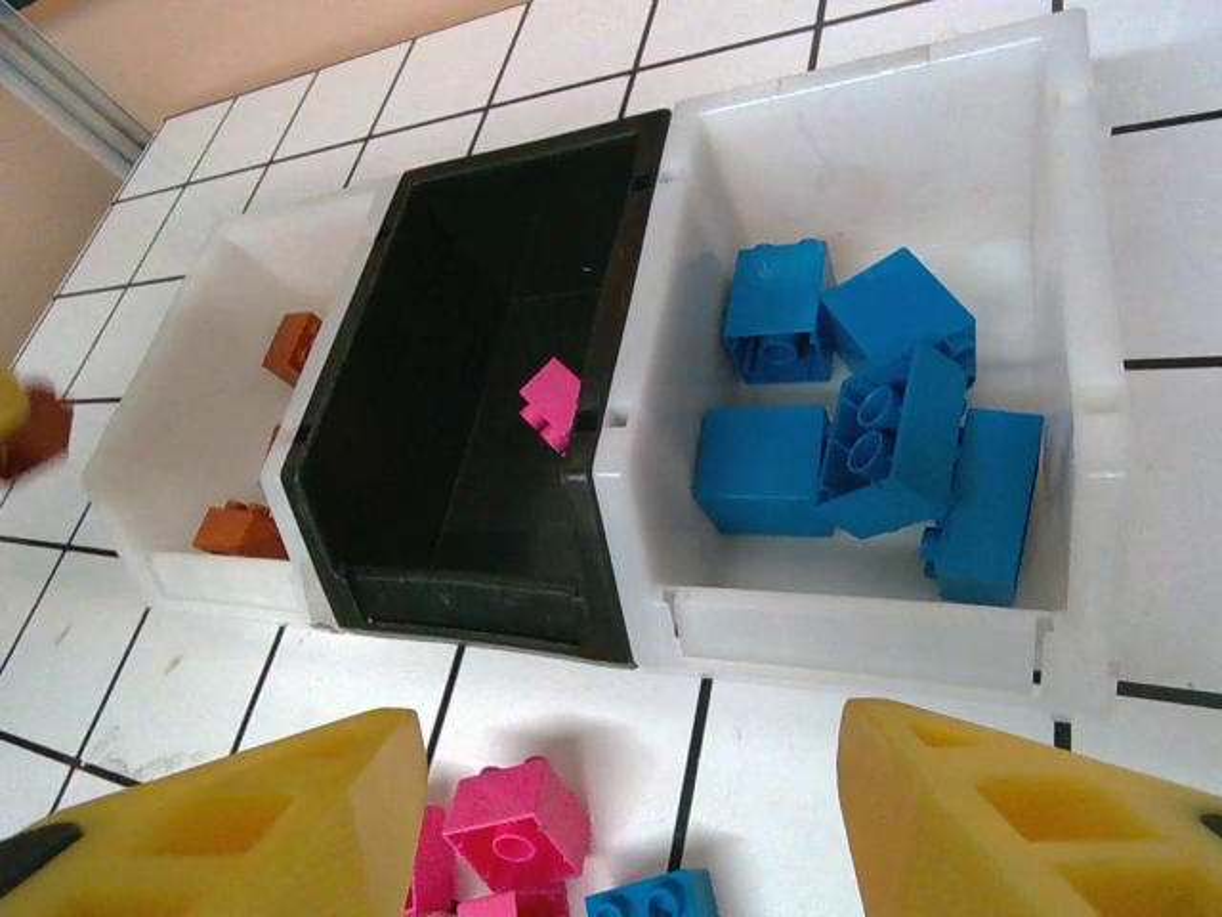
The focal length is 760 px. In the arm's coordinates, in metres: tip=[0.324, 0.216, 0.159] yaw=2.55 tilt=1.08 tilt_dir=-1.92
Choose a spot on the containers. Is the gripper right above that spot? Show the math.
Containers: at (862, 640)
Going straight down, the gripper lands at: (845, 849)
Gap right in the image ≈ 0.019 m
Gap up in the image ≈ 0.042 m
Image right, in the arm's axes = (cos(yaw), sin(yaw)) = (cos(2.55), sin(2.55)) = (-0.830, 0.558)
Image up, in the arm's axes = (-sin(yaw), cos(yaw)) = (-0.558, -0.830)
Move = gap right * image right + gap up * image up = 0.019 * (-0.830, 0.558) + 0.042 * (-0.558, -0.830) = (-0.039, -0.024) m
Target = tip + move = (0.324, 0.216) + (-0.039, -0.024) = (0.285, 0.192) m
Distance to move = sqrt((-0.039)^2 + (-0.024)^2) = 0.046 m
Lined up (within 0.02 m)? 0.046 >= 0.02, so no
